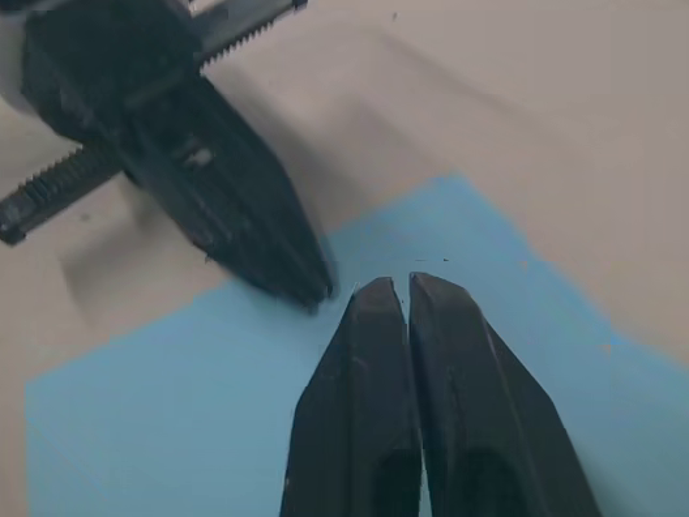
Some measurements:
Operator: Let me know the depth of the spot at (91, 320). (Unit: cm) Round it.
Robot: Around 16 centimetres
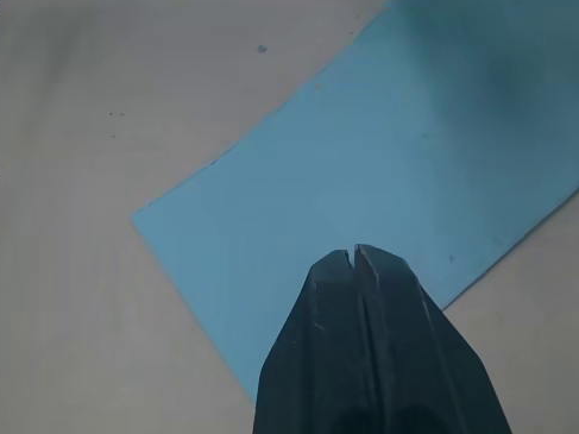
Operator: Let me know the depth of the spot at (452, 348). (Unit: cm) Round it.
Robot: Around 6 centimetres
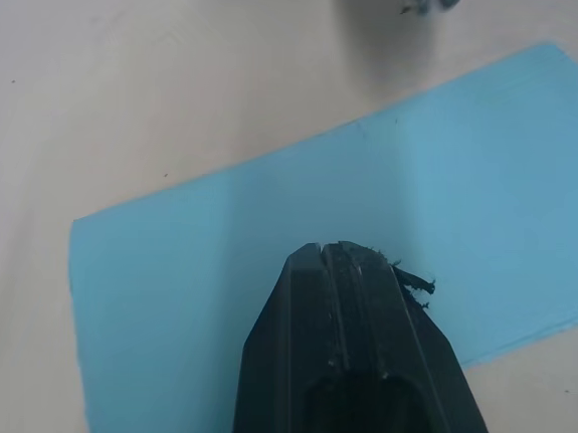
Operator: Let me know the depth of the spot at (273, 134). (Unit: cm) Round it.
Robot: Around 13 centimetres
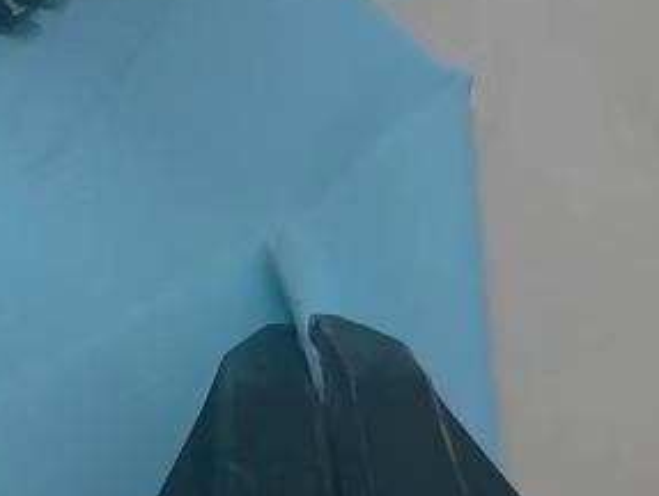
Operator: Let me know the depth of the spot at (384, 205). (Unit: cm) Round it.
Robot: Around 12 centimetres
